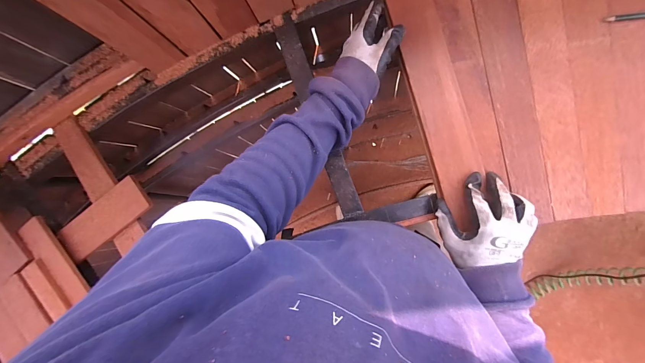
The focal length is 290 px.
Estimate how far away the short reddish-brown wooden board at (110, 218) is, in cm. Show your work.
Endpoints: (66, 249), (142, 189)
Actual span ~ 16.4 cm
Span in pixels = sqrt((142 - 66)**2 + (249 - 189)**2) = 97 px
Distance = focal length * actual span / span in pixels = 290 * 16.4 / 97 = 49.0 cm
